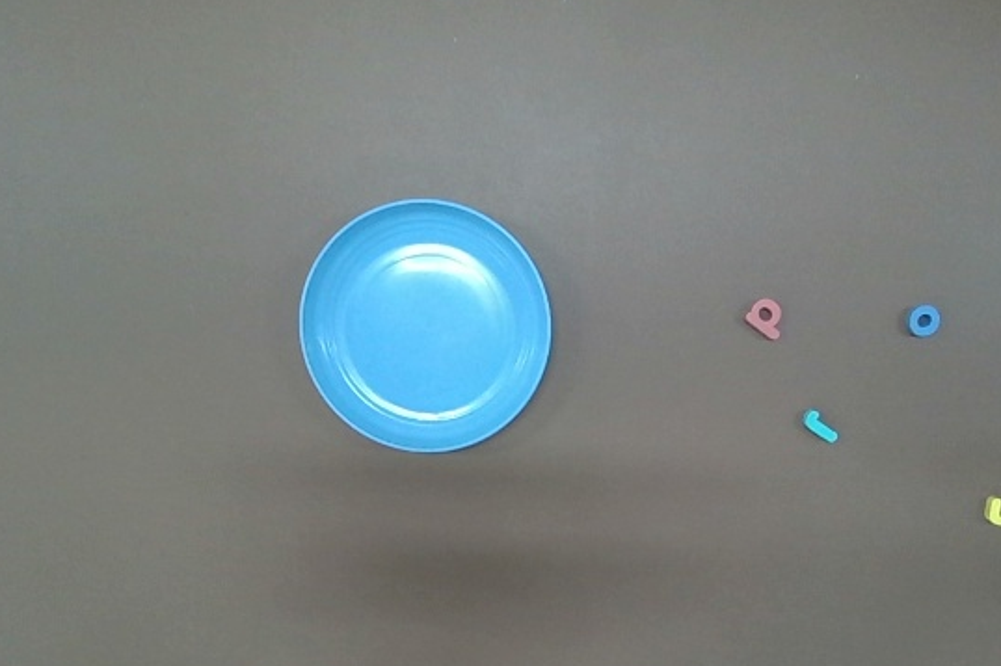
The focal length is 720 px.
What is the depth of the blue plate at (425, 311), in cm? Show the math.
Physical size ≈ 19.7 cm
Edges: (425, 199), (425, 451)
Size in the image = 451 - 199 = 252 px
Distance from the camera = focal length · physical size / size in the image = 720 · 19.7 / 252 = 56.3 cm
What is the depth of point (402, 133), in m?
0.56
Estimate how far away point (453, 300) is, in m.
0.58
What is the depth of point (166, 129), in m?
0.56
